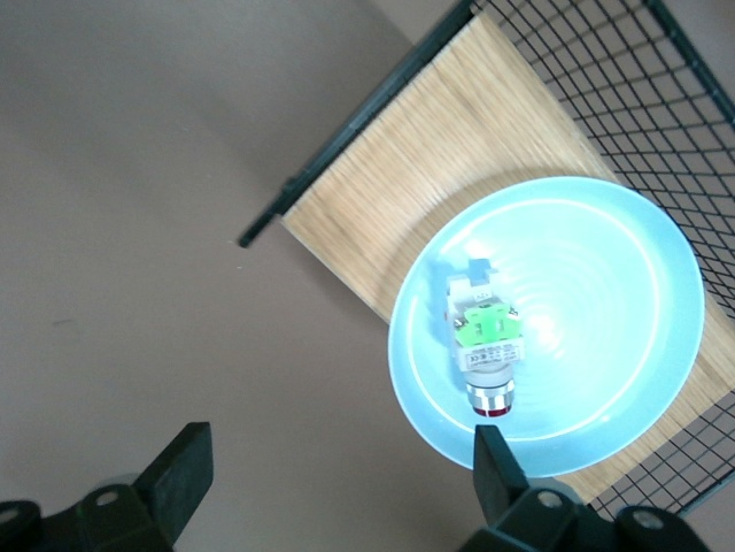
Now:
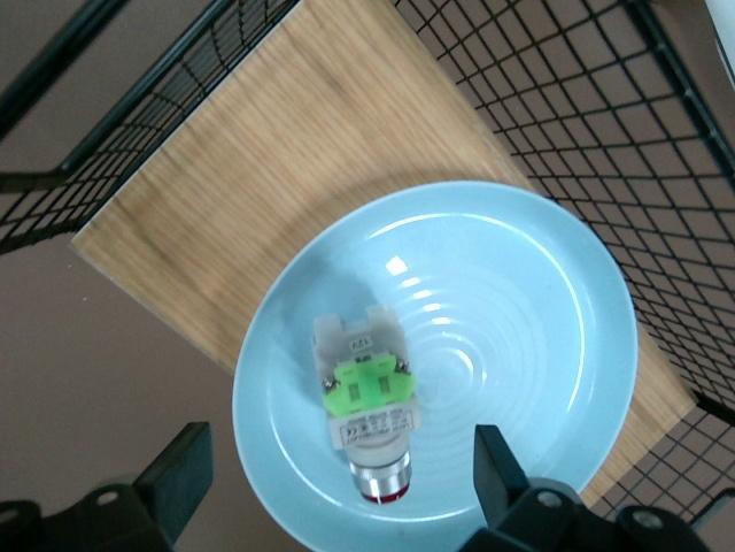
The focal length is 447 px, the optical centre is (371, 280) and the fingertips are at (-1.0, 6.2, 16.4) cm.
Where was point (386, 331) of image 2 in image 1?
[501, 288]
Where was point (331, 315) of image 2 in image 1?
[461, 274]
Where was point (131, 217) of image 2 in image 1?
[322, 203]
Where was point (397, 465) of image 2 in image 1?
[504, 388]
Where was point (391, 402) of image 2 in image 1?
[504, 339]
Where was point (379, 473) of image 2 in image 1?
[490, 392]
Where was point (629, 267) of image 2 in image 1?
[699, 244]
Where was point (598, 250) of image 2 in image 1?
[672, 230]
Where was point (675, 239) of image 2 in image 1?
[733, 220]
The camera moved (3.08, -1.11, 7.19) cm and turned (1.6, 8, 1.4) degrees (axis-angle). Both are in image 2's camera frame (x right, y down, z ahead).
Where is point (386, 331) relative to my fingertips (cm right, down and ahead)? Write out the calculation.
Same point in image 1: (501, 288)
Lens distortion: small
With the camera's turn undone = (501, 288) rotated by (-1.6, -8, -1.4) degrees = (436, 298)
Parallax in x = 436 - 386 = 50 px
Pixels from centre = 436 - 371 = 65 px
Depth = (focal length × move right - pixels from centre × move ahead) / parallax = (447 × 3.08 - 65 × 7.19) / 50 = (1376.76 - 467.35) / 50 = 909.41 / 50 = 18.2 cm
Right of the camera = (x - centre x) × depth / focal length = (386 - 371) × 18.2 / 447 = 0.6 cm
Down from the camera = (y - centre y) × depth / focal length = (331 - 280) × 18.2 / 447 = 2.1 cm
From the fingertips = (right, down, depth) - fingertips = (0.6, 2.1, 18.2) - (-1.0, 6.2, 16.4) = (1.6, -4.1, 1.8) cm
Is that point where the fingertips would close? no
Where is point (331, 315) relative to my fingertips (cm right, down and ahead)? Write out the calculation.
Same point in image 1: (461, 274)
Lens distortion: small
With the camera's turn undone = (461, 274) rotated by (-1.6, -8, -1.4) degrees = (397, 285)
Parallax in x = 397 - 331 = 66 px
Pixels from centre = 397 - 371 = 26 px
Depth = (focal length × move right - pixels from centre × move ahead) / parallax = (447 × 3.08 - 26 × 7.19) / 66 = (1376.76 - 186.94) / 66 = 1189.82 / 66 = 18.0 cm
Right of the camera = (x - centre x) × depth / focal length = (331 - 371) × 18.0 / 447 = -1.6 cm
Down from the camera = (y - centre y) × depth / focal length = (315 - 280) × 18.0 / 447 = 1.4 cm
From the fingertips = (right, down, depth) - fingertips = (-1.6, 1.4, 18.0) - (-1.0, 6.2, 16.4) = (-0.6, -4.8, 1.6) cm
Is that point where the fingertips would close? no
